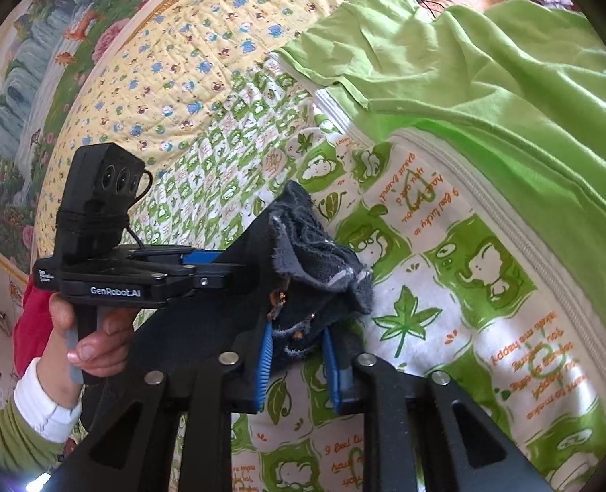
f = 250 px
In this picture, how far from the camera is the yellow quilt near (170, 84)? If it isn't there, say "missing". 440 mm.
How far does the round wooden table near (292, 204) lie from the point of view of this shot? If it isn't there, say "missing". missing
